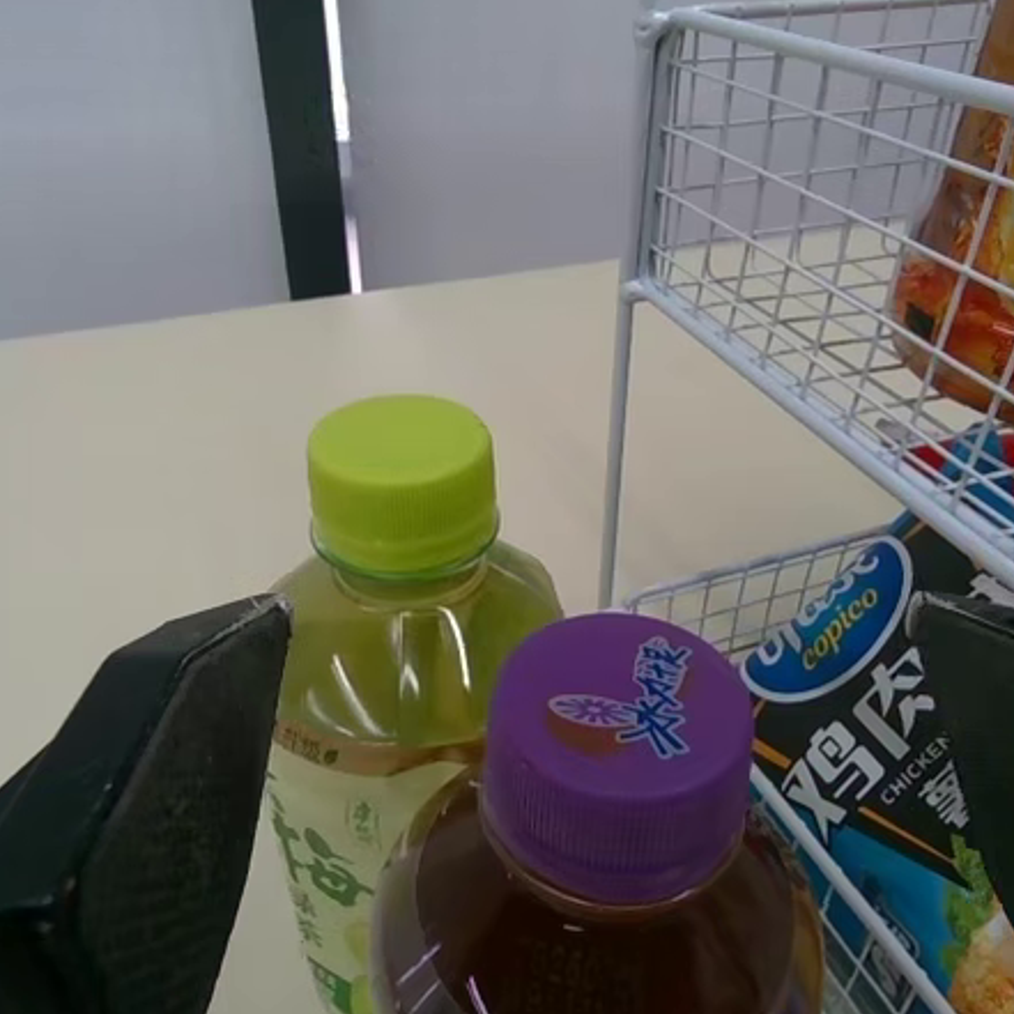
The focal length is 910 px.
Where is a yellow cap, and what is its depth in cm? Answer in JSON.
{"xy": [403, 502], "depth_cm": 13.4}
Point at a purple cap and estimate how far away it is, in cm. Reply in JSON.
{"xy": [619, 718], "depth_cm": 9.6}
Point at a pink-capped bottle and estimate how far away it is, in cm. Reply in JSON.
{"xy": [594, 920], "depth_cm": 10.0}
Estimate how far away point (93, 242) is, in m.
0.655
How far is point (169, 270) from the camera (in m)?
0.687
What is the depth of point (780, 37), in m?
0.145
